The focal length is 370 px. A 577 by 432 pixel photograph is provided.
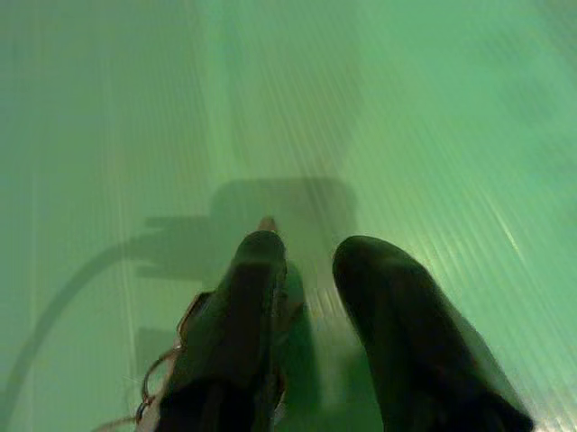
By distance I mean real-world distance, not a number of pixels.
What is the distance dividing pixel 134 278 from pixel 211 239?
0.033m

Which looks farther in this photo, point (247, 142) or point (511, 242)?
point (247, 142)

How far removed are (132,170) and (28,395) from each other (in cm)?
9.1

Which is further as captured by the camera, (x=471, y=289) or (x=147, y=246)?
(x=147, y=246)

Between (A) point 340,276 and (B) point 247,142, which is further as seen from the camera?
(B) point 247,142

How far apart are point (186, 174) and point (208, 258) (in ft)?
0.119

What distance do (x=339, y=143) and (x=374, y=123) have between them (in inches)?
0.54

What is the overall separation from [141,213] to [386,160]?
0.307ft

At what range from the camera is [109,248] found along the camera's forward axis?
142 millimetres

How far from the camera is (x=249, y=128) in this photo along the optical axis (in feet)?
0.462

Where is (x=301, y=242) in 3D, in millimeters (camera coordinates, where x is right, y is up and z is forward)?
(4, -9, 121)

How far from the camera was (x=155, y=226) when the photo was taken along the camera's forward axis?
140mm

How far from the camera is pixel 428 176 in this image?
11.7 cm

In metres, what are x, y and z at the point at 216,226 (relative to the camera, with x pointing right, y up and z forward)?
(-0.026, -0.004, 0.133)

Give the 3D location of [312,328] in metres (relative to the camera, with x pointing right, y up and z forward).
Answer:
(0.007, -0.034, 0.110)

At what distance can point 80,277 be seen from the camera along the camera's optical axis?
0.140 m

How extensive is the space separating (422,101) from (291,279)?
0.075 metres

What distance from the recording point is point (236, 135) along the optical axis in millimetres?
142

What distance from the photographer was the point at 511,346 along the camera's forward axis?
9.7 centimetres

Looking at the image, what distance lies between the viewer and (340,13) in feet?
0.479

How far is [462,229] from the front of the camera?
109mm
